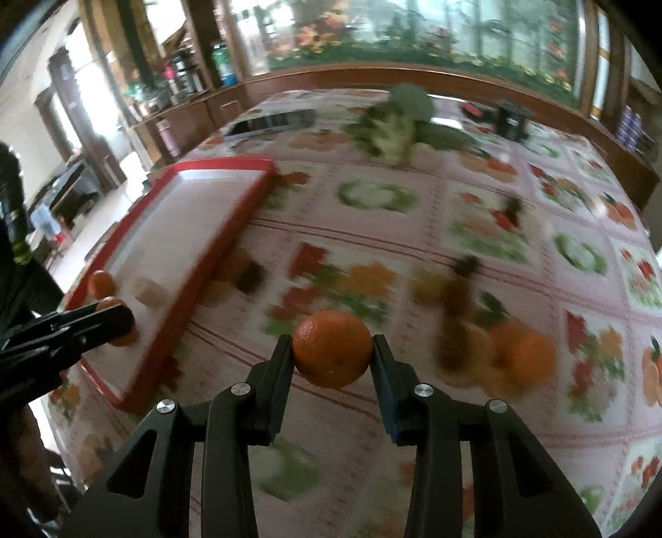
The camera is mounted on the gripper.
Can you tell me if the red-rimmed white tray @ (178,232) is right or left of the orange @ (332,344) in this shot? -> left
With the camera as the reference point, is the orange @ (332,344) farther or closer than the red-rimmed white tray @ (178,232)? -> closer
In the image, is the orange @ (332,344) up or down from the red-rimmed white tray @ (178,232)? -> down
